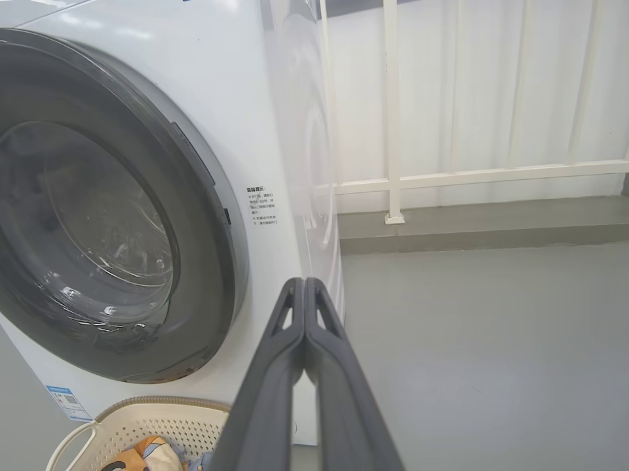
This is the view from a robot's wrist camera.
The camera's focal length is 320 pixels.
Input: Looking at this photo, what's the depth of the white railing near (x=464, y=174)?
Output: 1234 millimetres
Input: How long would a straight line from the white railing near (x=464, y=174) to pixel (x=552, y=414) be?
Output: 861 millimetres
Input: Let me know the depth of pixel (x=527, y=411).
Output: 597 millimetres
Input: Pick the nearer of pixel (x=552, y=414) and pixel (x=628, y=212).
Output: Pixel (x=552, y=414)
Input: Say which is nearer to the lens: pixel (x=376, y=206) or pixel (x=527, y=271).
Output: Pixel (x=527, y=271)
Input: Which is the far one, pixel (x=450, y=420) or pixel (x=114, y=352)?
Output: Pixel (x=450, y=420)
